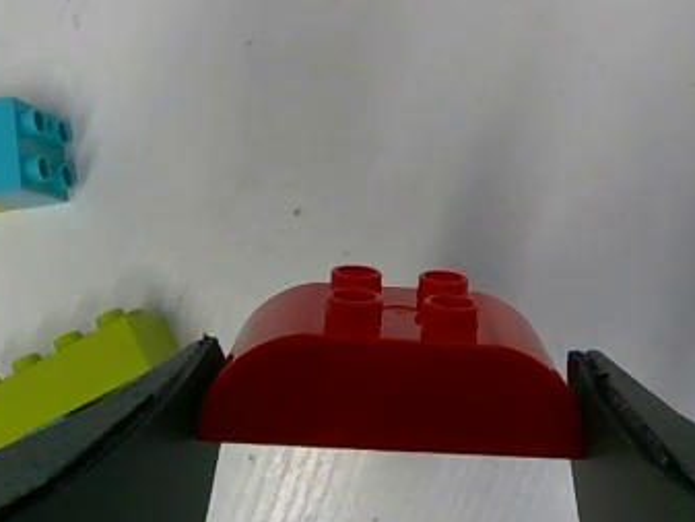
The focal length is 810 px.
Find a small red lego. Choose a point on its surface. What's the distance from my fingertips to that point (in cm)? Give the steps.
Where the fingertips would meet: at (398, 363), depth ≈ 14.9 cm
Small red lego: at (353, 360), depth ≈ 12.4 cm
Forward = object depth - fingertip depth = 12.4 - 14.9 = -2.5 cm
Right of the fingertips ≈ -0.6 cm
Down from the fingertips ≈ -0.3 cm
Straight-line distance = √(forward² + right² + down²) = √((-2.5)² + (-0.6)² + (-0.3)²) = 2.6 cm
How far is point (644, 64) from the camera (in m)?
0.282
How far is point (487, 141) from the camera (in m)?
0.284
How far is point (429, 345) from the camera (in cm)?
12.5
